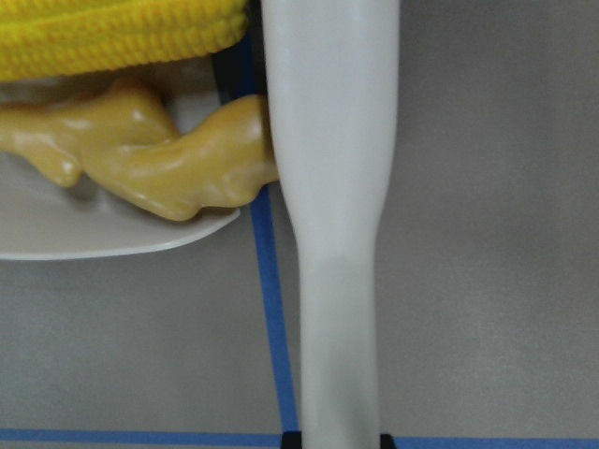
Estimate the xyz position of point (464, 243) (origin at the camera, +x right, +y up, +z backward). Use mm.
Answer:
(78, -10, -207)

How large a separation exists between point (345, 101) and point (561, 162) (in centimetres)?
12.3

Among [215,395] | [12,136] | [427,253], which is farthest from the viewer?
[215,395]

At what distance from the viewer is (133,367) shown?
259mm

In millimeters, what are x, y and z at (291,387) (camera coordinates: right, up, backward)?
(-5, -95, -250)

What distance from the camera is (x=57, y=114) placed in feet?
0.539

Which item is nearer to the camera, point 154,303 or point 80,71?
point 80,71

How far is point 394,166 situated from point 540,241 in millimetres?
77

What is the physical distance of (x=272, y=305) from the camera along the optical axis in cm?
23.2

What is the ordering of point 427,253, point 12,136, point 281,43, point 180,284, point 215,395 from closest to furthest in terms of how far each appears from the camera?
point 281,43 < point 12,136 < point 427,253 < point 180,284 < point 215,395

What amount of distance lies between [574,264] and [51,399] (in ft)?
1.026

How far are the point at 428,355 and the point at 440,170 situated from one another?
10.1 centimetres

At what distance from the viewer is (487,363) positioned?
0.750 ft

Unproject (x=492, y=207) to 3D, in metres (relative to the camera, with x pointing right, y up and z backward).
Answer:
(0.088, 0.007, -0.199)

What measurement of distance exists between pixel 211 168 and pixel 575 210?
0.528 ft

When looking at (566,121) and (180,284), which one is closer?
(566,121)

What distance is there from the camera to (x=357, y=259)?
0.124 meters

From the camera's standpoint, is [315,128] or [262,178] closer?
[315,128]

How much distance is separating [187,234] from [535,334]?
179 millimetres

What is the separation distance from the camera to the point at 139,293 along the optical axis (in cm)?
24.0

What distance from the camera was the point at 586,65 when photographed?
17.3cm

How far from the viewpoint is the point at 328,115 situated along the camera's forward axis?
0.118 m

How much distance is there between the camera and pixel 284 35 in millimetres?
118
